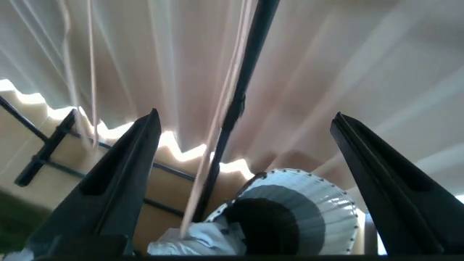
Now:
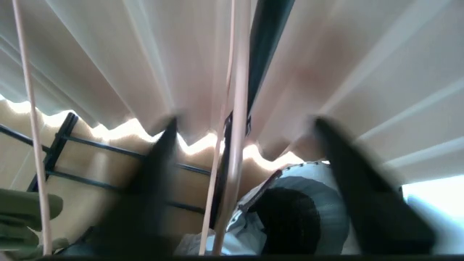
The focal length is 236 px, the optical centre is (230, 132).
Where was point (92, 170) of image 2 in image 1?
[85, 165]
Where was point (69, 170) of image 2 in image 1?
[64, 162]
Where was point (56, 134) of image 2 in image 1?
[57, 127]
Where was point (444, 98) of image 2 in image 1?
[406, 128]
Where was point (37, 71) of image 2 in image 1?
[62, 65]
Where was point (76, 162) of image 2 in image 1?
[71, 156]
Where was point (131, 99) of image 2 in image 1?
[137, 99]
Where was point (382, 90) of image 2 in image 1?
[355, 115]
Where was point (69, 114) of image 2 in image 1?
[73, 110]
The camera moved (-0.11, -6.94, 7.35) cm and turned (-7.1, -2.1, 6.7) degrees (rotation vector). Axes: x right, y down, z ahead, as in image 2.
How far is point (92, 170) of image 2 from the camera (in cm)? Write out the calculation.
In image 1: (85, 165)
Lens distortion: small
Corrected for the turn = (85, 165) rotated by (7.1, 2.1, -6.7) degrees = (101, 151)
Shift in y = 151 - 170 = -19 px
Pixels from centre = 151 - 132 = 19 px
Depth = (focal length * move down - pixels from centre * move ahead) / shift = (236 * (-6.94) - 19 * 7.35) / (-19) = (-1637.84 - 139.65) / (-19) = -1777.49 / (-19) = 93.6 cm
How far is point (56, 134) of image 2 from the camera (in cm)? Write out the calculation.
In image 1: (57, 127)
Lens distortion: small
Corrected for the turn = (57, 127) rotated by (7.1, 2.1, -6.7) degrees = (68, 118)
Shift in y = 118 - 134 = -16 px
Pixels from centre = 118 - 132 = -14 px
Depth = (focal length * move down - pixels from centre * move ahead) / shift = (236 * (-6.94) - (-14) * 7.35) / (-16) = (-1637.84 - (-102.9)) / (-16) = -1534.94 / (-16) = 95.9 cm
